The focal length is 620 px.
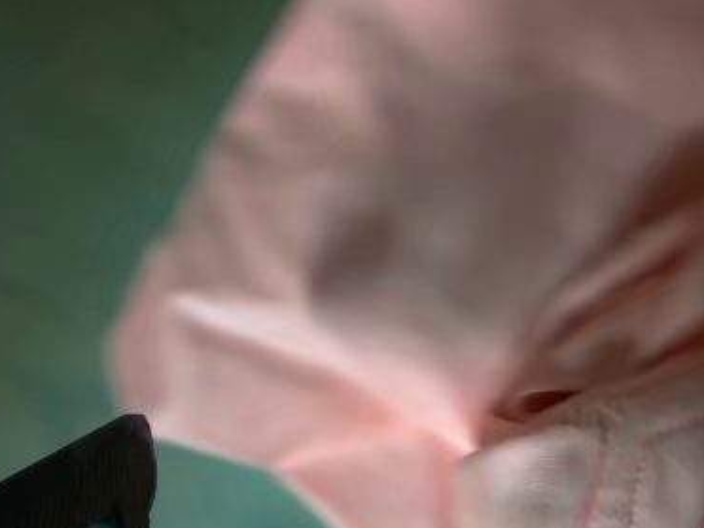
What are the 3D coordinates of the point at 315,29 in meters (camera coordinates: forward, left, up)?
(0.140, 0.008, 0.054)

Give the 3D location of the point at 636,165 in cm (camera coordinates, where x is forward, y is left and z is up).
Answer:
(11.4, -5.6, 1.9)

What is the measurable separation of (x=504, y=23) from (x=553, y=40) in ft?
0.034

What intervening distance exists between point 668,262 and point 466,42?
0.198 ft

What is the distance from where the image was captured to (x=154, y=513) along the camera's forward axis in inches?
9.17

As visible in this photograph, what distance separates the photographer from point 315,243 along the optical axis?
0.498ft

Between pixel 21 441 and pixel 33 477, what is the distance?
19.1 cm

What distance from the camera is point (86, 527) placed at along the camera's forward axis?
0.083 meters

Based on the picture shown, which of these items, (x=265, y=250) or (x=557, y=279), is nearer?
(x=557, y=279)

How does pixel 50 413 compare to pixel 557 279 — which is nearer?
pixel 557 279

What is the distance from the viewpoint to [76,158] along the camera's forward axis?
18.4 cm

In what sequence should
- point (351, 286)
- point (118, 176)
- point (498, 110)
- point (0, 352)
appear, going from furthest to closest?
1. point (0, 352)
2. point (118, 176)
3. point (351, 286)
4. point (498, 110)

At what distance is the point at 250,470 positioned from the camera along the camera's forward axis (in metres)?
0.206

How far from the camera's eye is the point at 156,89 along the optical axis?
0.166m

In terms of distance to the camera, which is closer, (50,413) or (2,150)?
(2,150)

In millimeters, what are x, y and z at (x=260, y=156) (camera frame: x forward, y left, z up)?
(158, 22, 27)

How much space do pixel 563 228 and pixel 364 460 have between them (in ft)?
0.284

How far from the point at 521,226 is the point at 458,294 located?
2.2 centimetres

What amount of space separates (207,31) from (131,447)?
0.104 metres

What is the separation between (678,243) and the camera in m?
0.114

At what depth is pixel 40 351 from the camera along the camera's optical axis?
8.68 inches

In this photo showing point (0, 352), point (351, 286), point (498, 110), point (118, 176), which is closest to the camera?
point (498, 110)

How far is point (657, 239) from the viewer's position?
11.6 cm
